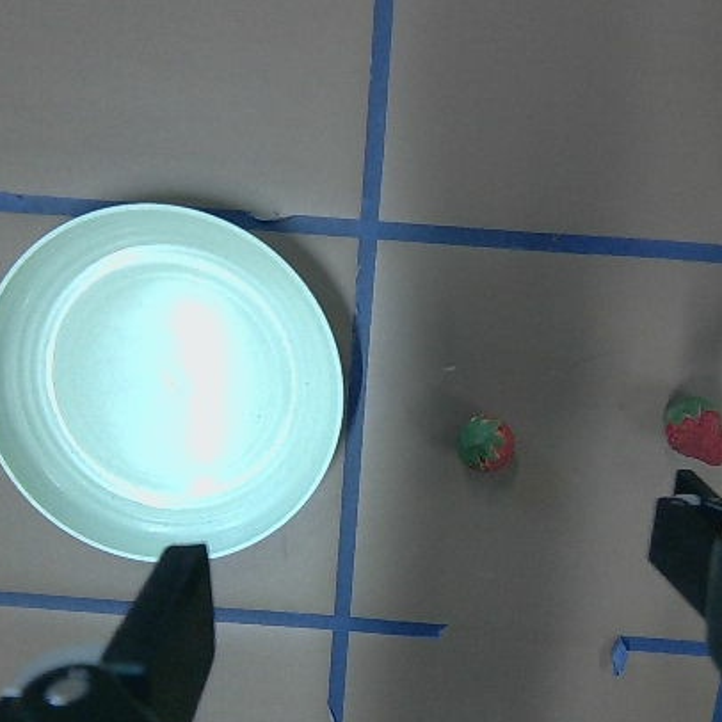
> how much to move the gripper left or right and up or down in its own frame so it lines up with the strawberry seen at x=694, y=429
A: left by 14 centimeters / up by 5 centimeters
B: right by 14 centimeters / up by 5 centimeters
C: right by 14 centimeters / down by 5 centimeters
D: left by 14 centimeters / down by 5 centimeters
C: right by 14 centimeters / down by 5 centimeters
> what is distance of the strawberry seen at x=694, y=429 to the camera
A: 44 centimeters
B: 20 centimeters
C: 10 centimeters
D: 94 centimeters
A: 44 centimeters
